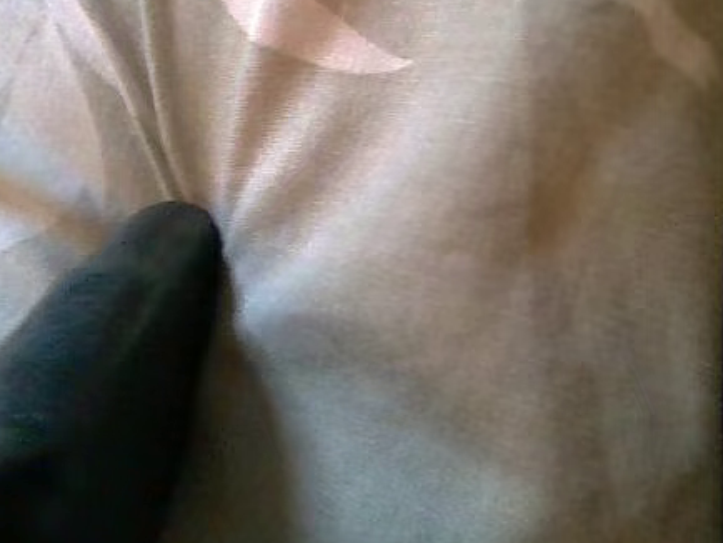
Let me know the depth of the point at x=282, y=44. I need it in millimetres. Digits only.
81
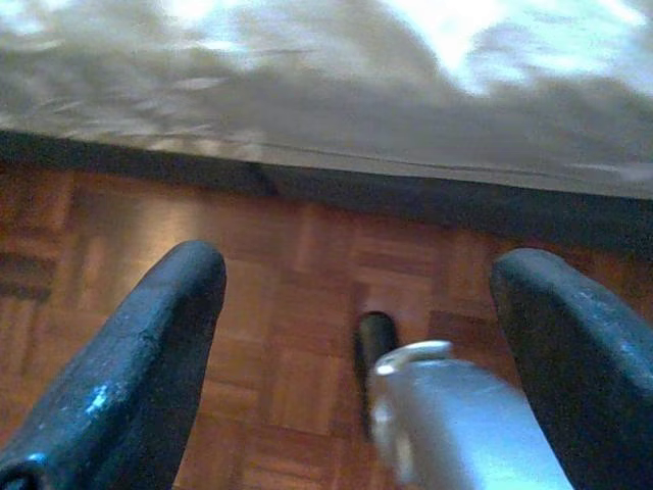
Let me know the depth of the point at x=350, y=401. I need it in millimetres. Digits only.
641
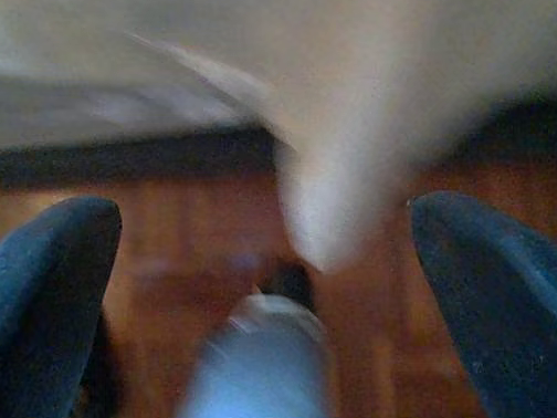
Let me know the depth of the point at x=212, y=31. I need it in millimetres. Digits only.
162
